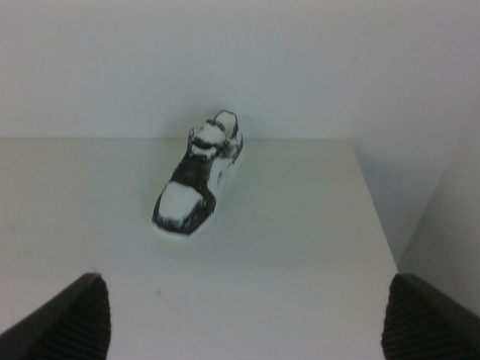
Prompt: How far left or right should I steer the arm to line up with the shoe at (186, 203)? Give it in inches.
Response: 1.8 in left.

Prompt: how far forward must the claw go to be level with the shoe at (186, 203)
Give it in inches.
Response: 12.4 in.

